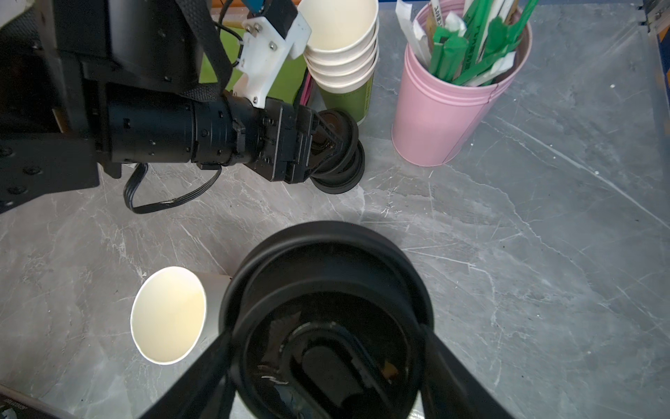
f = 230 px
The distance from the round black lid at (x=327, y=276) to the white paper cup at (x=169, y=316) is 0.30 metres.
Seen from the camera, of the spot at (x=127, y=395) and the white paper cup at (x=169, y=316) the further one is the spot at (x=127, y=395).
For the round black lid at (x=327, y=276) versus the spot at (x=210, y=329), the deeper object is the spot at (x=210, y=329).
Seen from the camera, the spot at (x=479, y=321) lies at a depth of 0.29 metres.
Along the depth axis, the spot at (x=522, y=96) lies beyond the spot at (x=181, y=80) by 0.21 metres.
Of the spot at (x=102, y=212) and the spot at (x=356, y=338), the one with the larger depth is the spot at (x=102, y=212).
